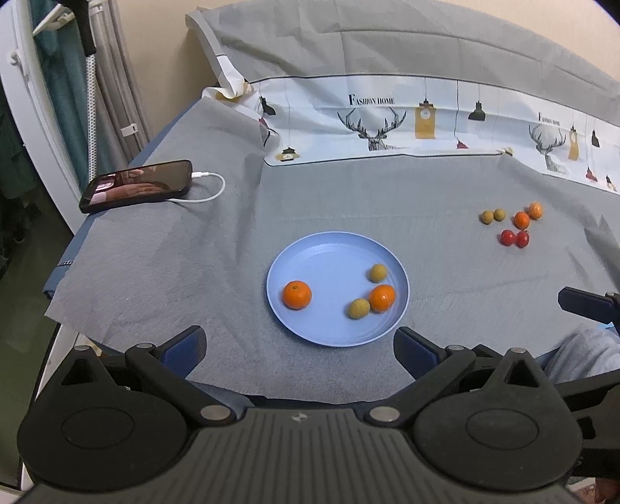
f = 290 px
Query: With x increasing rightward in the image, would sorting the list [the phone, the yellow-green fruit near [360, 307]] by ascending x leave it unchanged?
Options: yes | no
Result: yes
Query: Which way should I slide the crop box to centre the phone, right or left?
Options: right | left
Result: left
